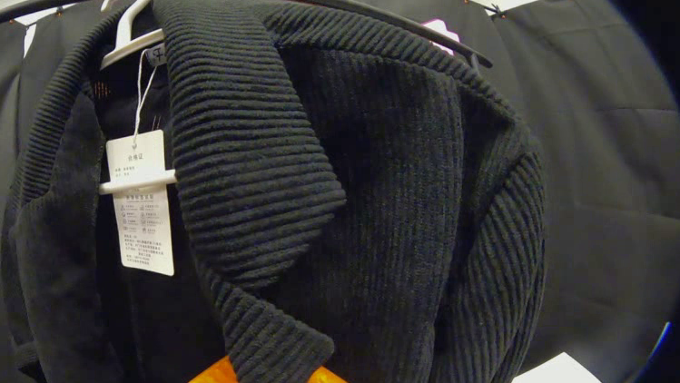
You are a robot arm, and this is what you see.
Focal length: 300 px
<question>Find how much deeper pixel (282,9) is than pixel (206,146) in this image. Roughly is fine. Spell it out.</question>
<answer>three centimetres</answer>
<question>Camera distance of pixel (340,24)? Roughly is fine. Spell it out.</question>
<answer>eleven centimetres</answer>
<question>dist pixel (282,9) to pixel (399,168)? Roughly is fine. Spell it out.</question>
<answer>ten centimetres</answer>
<question>Estimate the true distance between pixel (366,126) and pixel (116,337). Roughly is fine. Spell it out.</question>
<answer>twenty-three centimetres</answer>
<question>So how far away from us is pixel (366,126) in this picture? Roughly is fine. Spell it out.</question>
<answer>eleven centimetres</answer>
<question>Which of these is closer to the viewer: pixel (221,211) or pixel (116,337)?</question>
<answer>pixel (221,211)</answer>
<question>Roughly how far is pixel (340,24) from pixel (206,146) in the actual scene? Roughly is fine. Spell it out.</question>
<answer>eight centimetres</answer>
